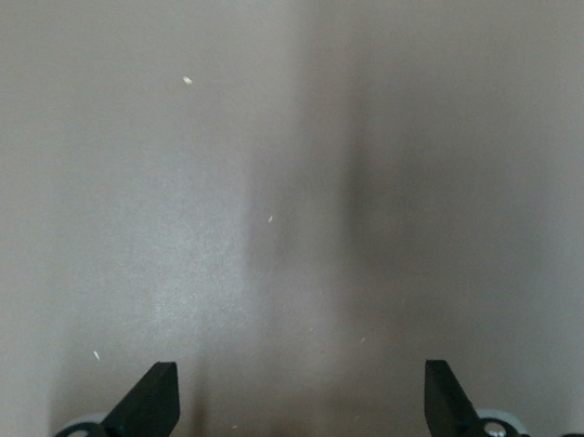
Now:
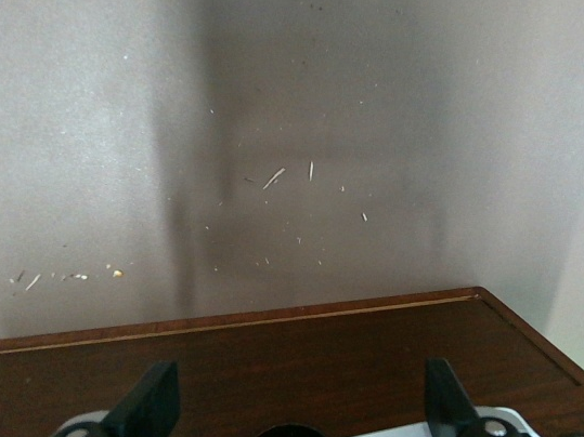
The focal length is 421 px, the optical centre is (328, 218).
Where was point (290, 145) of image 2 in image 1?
out of view
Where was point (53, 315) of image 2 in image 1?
out of view
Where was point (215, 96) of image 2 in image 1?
[238, 417]
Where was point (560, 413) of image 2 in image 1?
out of view
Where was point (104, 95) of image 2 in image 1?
hidden
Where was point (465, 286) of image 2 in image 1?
out of view
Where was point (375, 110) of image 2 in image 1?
[369, 426]
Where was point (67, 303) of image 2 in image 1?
out of view
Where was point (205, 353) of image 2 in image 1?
out of view
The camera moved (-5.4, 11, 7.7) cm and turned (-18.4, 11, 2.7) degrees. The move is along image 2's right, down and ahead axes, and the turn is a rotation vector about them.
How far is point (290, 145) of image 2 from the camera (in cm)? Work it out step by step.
Match in image 1: out of view, so can't triangulate
Depth ~ 24.1 cm
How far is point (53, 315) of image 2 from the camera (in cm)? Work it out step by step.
Match in image 1: out of view, so can't triangulate
Depth ~ 23.7 cm
